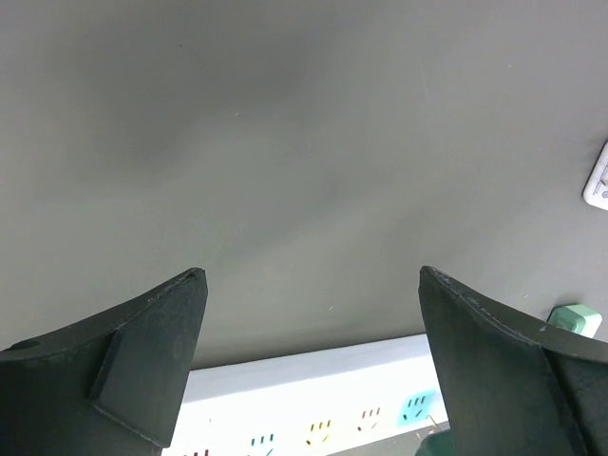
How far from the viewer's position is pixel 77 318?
19.0cm

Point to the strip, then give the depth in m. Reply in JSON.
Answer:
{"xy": [313, 389], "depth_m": 0.239}

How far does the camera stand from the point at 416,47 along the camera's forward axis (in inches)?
8.02

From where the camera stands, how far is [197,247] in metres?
0.200

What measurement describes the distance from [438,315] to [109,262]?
0.512ft

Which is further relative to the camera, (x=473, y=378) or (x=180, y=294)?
(x=180, y=294)

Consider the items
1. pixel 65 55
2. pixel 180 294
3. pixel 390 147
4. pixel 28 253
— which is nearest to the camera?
pixel 180 294

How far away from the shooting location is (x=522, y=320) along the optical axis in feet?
0.292

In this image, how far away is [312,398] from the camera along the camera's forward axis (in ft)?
0.789

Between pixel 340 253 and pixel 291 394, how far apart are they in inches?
3.71

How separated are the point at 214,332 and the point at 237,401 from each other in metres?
0.042

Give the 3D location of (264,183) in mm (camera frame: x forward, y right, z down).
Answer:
(201, -24, -24)

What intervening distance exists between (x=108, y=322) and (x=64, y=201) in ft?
0.340

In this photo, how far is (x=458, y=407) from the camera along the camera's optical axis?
107 mm

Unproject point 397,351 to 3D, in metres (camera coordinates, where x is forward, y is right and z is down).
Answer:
(0.281, 0.067, 0.093)

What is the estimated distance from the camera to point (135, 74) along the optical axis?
15.8cm

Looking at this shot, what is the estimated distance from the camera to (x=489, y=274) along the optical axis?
310 millimetres

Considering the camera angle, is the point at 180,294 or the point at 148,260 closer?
the point at 180,294
